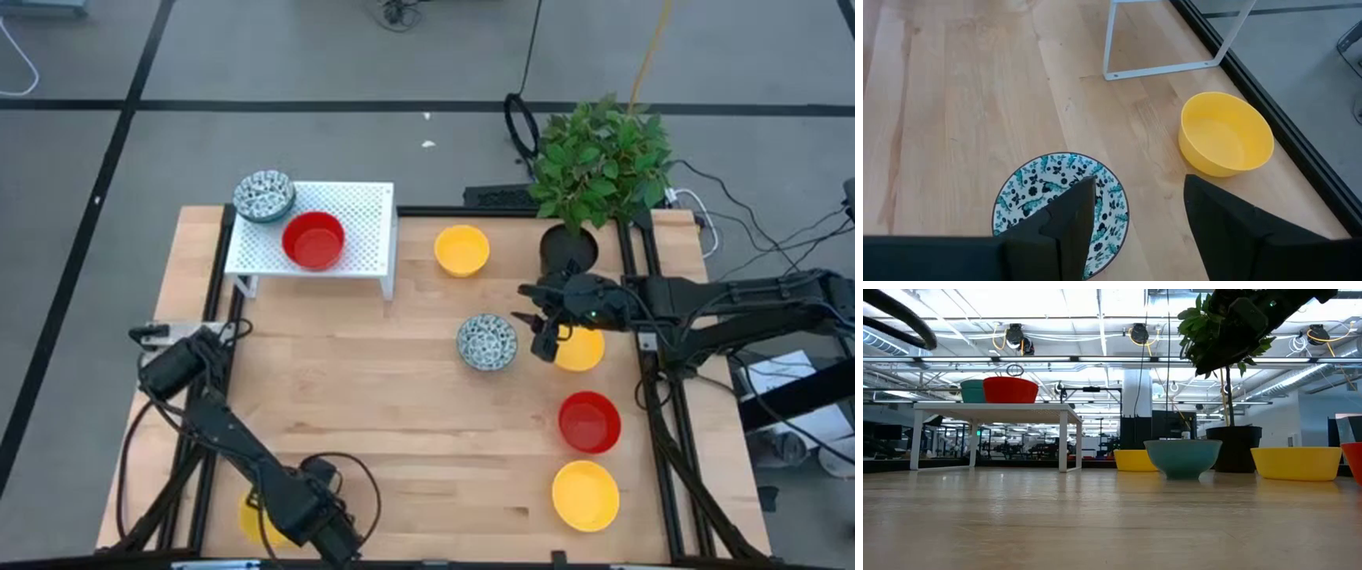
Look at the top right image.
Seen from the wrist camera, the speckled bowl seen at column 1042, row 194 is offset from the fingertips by 8.6 cm left.
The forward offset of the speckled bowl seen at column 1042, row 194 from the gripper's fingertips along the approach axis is 13.7 cm.
